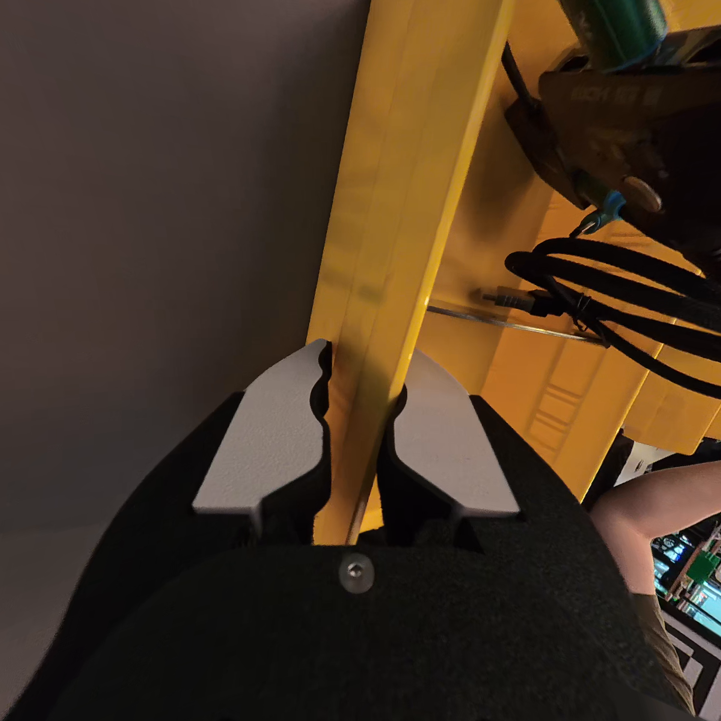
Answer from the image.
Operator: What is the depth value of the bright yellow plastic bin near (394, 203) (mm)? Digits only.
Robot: 102
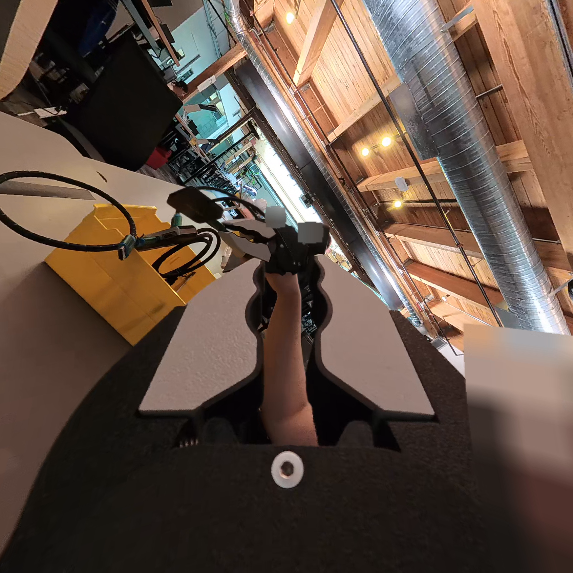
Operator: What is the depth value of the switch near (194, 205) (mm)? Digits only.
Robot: 383
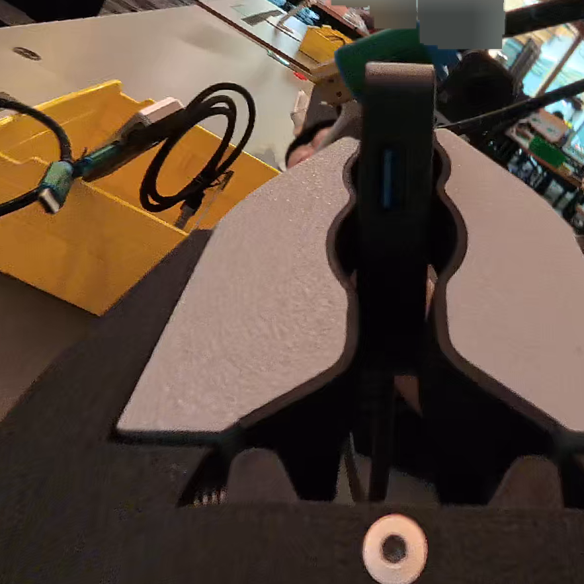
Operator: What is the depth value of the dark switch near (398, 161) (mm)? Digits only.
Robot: 94
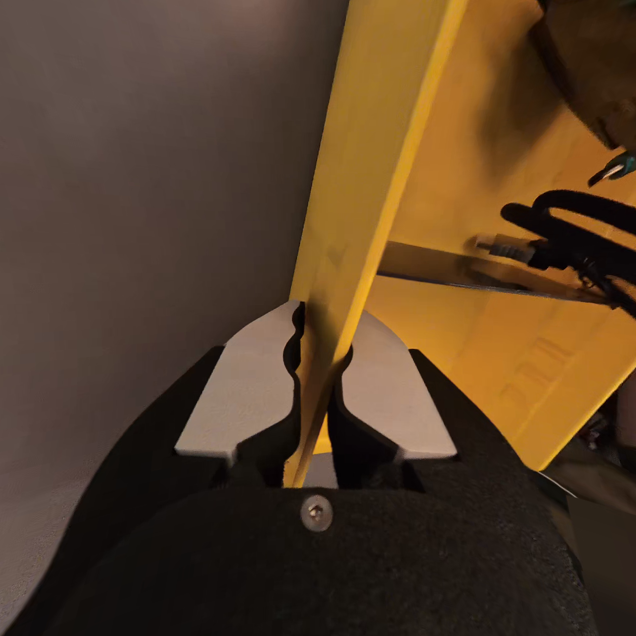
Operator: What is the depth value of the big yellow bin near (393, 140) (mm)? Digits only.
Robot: 72
